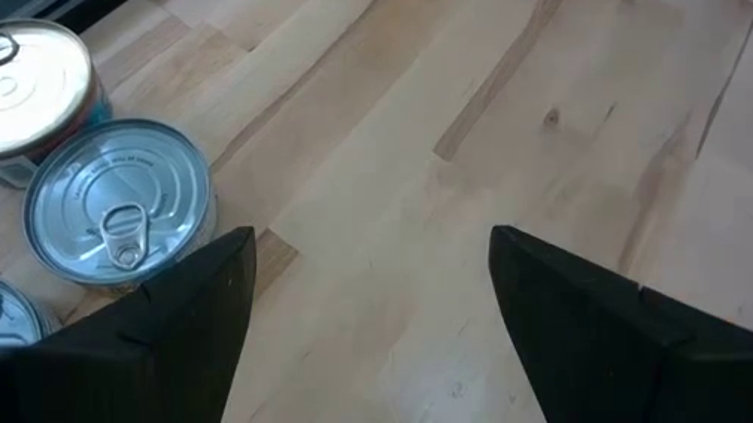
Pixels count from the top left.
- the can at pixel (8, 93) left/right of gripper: left
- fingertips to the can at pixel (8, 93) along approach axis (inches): 5.5
